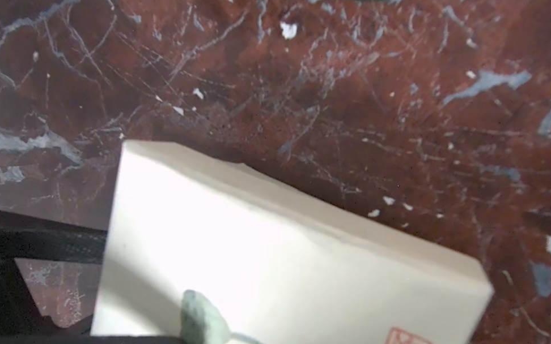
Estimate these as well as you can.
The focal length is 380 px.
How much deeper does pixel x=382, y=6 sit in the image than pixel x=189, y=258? About 3.3 cm.
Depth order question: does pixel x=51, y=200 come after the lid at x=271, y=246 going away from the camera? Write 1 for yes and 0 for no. 1
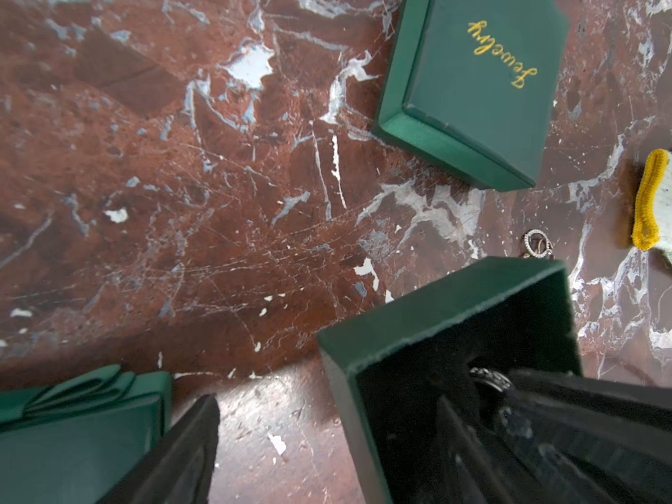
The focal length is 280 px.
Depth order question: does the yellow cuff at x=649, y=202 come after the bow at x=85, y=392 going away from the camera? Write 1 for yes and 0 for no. 1
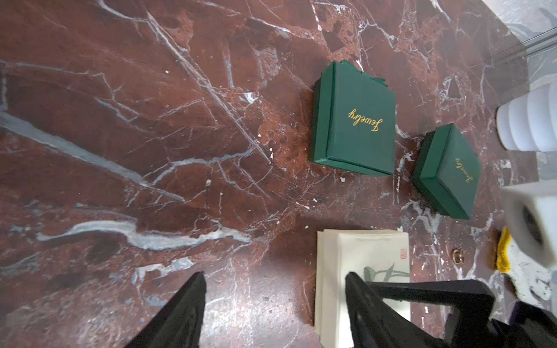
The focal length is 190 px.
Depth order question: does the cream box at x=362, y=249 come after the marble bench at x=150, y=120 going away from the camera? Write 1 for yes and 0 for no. 1
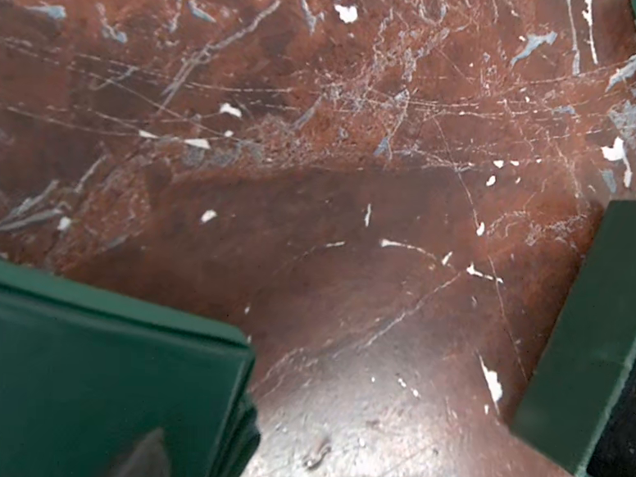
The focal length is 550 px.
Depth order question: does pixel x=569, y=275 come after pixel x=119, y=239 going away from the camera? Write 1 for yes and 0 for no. 1
